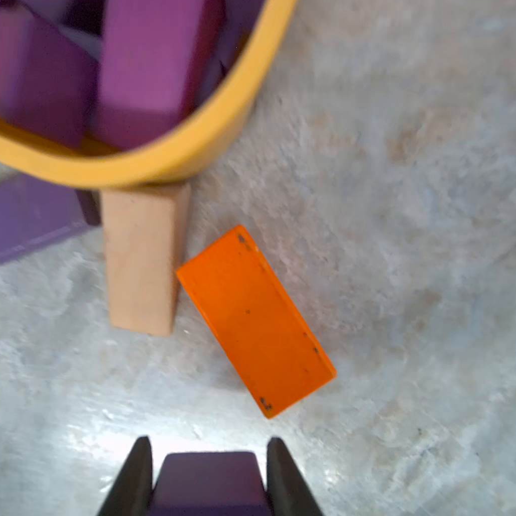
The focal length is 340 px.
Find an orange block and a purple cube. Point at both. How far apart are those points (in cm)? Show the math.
Orange block: at (230, 283), depth ~ 10.7 cm
Purple cube: at (26, 214), depth ~ 13.9 cm
Offset in the image plane ~ 8.6 cm
Depth offset = 13.9 - 10.7 = 3.2 cm
Straight-line distance = sqrt(offset in the image plane**2 + depth offset**2) = sqrt(8.6**2 + 3.2**2) = 9.2 cm
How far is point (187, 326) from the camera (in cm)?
14.1
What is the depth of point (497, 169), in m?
0.128
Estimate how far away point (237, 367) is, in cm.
11.0
